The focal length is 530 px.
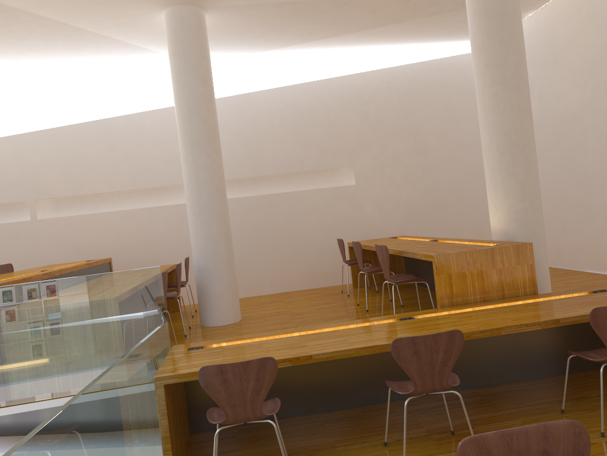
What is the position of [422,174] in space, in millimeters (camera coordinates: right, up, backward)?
(1716, 771, -7550)

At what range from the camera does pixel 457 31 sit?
22.9 ft

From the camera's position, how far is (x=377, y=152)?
7.48 metres

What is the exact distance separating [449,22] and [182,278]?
15.7 ft

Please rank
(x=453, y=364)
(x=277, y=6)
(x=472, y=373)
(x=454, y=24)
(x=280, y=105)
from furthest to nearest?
(x=280, y=105) → (x=454, y=24) → (x=277, y=6) → (x=472, y=373) → (x=453, y=364)

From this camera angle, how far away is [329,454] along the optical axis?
300 cm

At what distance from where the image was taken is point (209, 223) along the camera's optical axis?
533 cm

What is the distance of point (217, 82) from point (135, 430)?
18.4 feet

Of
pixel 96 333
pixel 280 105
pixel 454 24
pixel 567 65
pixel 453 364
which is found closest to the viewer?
pixel 453 364

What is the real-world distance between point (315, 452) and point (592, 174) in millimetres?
4566

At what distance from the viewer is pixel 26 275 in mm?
4554

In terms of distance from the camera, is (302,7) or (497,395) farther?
(302,7)

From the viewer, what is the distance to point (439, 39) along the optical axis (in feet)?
23.8

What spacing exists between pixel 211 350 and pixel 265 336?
1.26 ft

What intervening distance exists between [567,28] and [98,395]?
6096 mm

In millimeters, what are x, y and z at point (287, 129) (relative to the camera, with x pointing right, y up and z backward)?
(-227, 1376, -7329)

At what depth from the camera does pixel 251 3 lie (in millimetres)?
5421

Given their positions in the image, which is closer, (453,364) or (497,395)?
(453,364)

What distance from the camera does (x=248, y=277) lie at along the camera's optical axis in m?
7.27

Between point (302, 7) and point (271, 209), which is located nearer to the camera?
point (302, 7)

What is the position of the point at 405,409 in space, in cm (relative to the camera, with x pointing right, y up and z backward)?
(52, -93, -269)

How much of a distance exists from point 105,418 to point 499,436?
163cm

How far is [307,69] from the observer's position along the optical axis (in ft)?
24.5
